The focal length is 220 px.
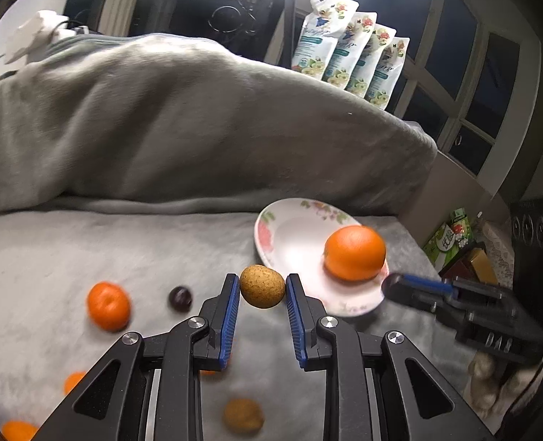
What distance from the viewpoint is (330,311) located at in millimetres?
182

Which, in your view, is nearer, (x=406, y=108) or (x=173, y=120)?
(x=173, y=120)

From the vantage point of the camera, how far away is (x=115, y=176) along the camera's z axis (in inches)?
8.58

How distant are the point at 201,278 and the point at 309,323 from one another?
0.152m

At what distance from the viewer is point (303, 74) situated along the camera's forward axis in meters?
0.221

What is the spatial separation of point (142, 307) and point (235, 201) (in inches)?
7.22

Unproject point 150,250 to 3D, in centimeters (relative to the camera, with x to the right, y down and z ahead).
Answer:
(-12.8, 3.2, 20.8)

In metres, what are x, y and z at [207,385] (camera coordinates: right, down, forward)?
(-0.048, 0.127, 0.130)

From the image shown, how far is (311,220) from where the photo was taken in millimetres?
306

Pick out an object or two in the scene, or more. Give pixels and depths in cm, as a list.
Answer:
- floral plate (285, 232): 27.6 cm
- small tan-brown round fruit (262, 286): 11.3 cm
- large orange (354, 252): 22.2 cm

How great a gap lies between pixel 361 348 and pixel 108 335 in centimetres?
18.6

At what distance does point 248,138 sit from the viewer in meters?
0.234

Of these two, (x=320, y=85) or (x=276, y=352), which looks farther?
(x=320, y=85)

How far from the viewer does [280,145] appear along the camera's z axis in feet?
0.848

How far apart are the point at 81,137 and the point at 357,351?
0.904ft

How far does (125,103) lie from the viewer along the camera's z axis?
161mm

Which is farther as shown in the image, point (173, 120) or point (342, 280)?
point (342, 280)

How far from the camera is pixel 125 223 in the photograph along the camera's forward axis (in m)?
0.221
